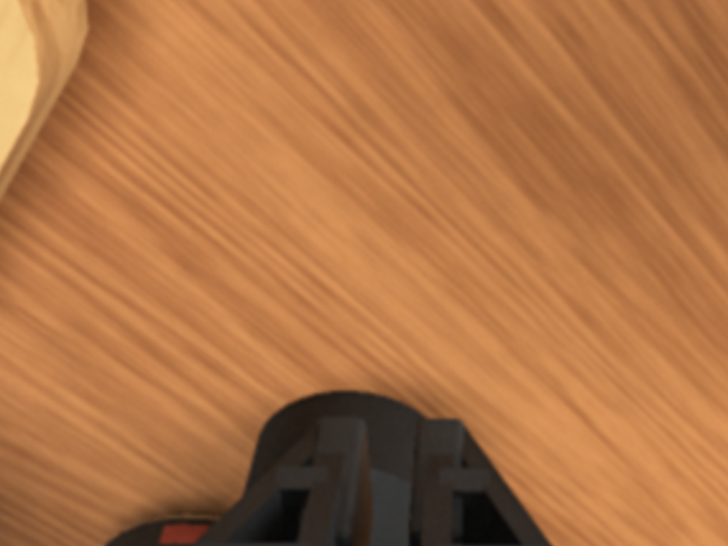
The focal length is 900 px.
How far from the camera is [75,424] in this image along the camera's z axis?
24.4 centimetres

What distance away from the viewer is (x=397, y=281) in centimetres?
20.6

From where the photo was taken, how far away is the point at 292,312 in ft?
0.704

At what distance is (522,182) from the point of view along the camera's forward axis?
187 mm

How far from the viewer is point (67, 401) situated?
0.239m

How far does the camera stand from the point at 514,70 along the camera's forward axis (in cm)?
17.2

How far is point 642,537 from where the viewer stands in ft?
0.828

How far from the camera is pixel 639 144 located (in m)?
0.178

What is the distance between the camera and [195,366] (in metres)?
0.228

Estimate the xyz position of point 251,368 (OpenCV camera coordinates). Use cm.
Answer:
(-2.7, 2.3, 22.7)
